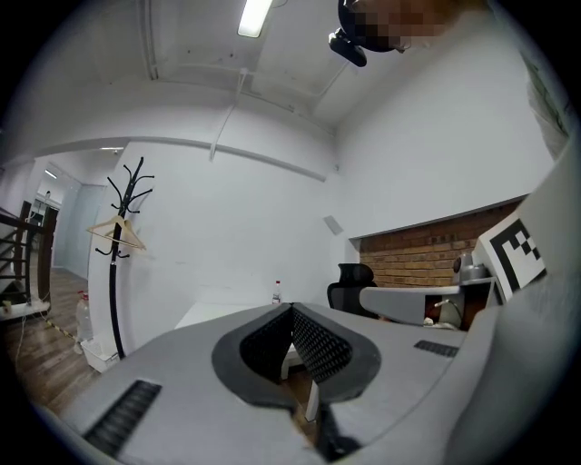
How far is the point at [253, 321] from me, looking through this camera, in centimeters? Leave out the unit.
7.3
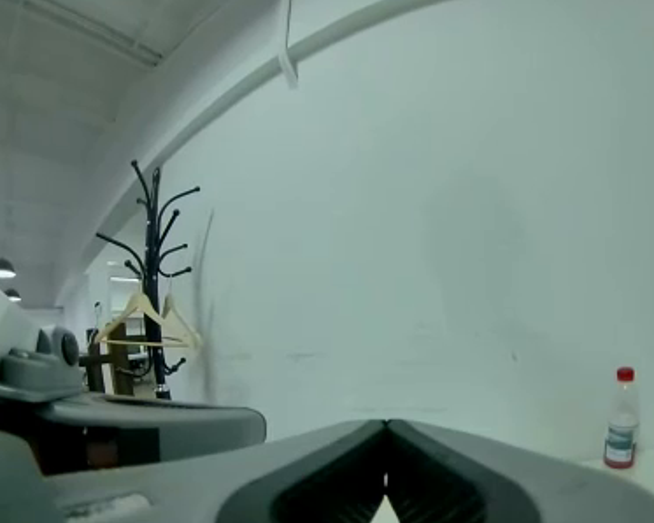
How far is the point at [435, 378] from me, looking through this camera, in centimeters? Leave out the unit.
53.9
